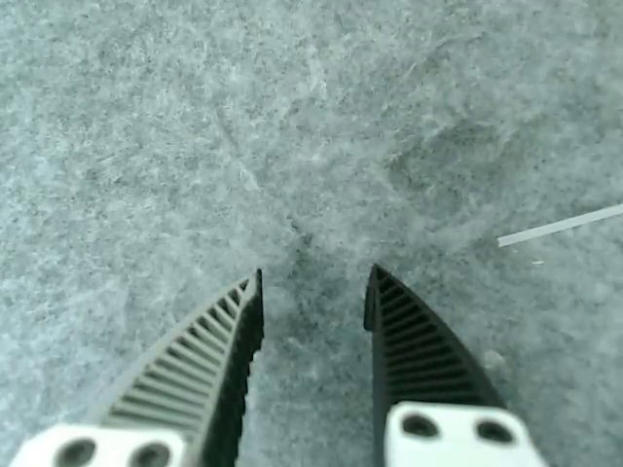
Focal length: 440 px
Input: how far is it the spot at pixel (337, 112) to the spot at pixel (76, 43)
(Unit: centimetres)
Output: 9.9
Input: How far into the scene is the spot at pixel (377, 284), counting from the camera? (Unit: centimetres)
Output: 12.6
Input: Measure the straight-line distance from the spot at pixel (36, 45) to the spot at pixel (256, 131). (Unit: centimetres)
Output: 8.9
